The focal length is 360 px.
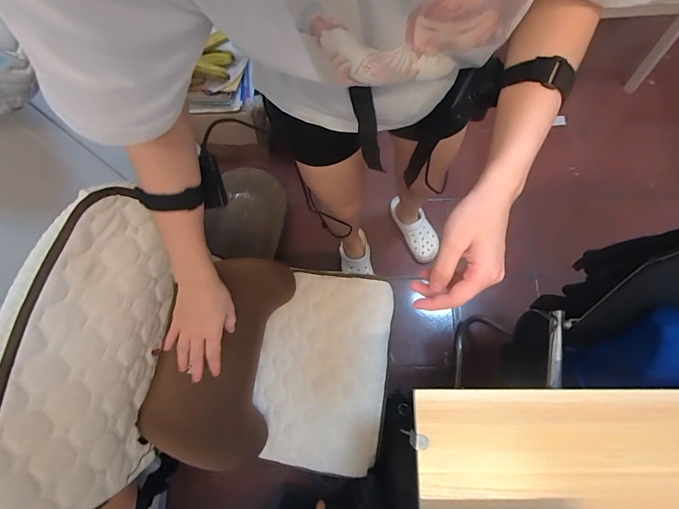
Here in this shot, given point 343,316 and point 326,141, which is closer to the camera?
point 343,316

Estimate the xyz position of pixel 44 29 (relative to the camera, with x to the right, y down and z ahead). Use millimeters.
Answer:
(-164, -125, 210)

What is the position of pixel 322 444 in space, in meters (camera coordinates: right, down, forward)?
(-0.033, 0.394, 0.746)

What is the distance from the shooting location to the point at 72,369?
0.461 metres

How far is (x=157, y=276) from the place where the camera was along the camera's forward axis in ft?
1.876

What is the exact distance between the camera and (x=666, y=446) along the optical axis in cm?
48.3

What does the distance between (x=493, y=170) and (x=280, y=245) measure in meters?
1.046

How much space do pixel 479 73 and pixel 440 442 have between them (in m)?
0.458

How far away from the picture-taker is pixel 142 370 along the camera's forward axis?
56.5 cm

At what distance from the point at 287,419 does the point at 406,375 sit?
0.560 m

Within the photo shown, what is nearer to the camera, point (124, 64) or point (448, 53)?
point (124, 64)

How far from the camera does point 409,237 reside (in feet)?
4.259

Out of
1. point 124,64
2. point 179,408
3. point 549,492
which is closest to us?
point 124,64

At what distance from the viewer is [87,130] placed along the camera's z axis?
280 mm

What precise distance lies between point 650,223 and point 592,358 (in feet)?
4.687

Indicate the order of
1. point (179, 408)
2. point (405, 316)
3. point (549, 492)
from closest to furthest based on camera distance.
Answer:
point (549, 492)
point (179, 408)
point (405, 316)

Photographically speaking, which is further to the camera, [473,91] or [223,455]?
[223,455]

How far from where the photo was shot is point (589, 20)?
31.7 centimetres

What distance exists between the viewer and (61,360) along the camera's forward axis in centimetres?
45.4

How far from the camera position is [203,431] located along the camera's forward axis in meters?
0.619

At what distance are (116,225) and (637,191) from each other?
6.800 feet

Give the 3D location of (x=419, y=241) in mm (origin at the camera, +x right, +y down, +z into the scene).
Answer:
(288, -45, 1289)

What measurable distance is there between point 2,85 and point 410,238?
1.088 meters
